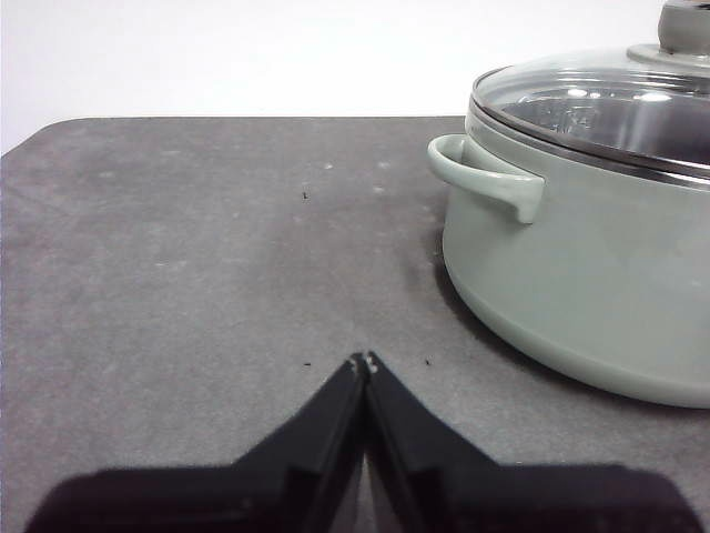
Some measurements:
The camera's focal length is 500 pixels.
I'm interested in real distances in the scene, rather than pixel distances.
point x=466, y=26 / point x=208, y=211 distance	48.4cm
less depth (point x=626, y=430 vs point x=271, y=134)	point x=626, y=430
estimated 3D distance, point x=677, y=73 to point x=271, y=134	50.8cm
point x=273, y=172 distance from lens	56.5cm
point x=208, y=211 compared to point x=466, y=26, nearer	point x=208, y=211
